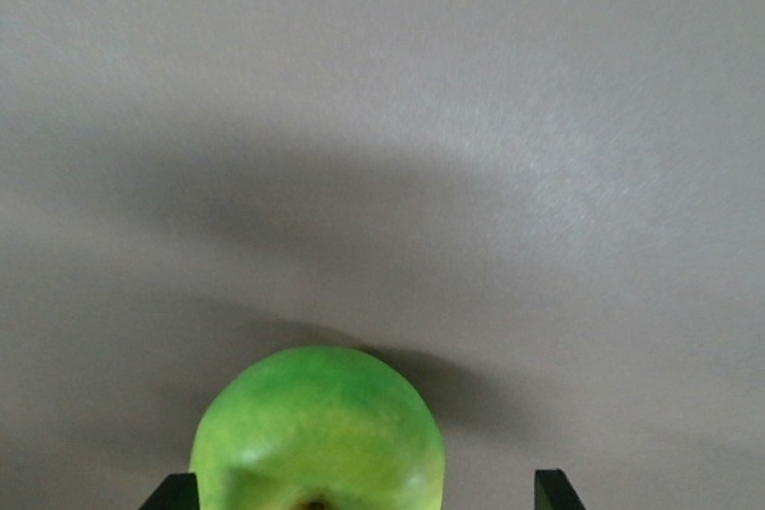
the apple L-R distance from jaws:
Left 0.5 in
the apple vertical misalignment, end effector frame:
Up 0.4 in
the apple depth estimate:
6.1 in
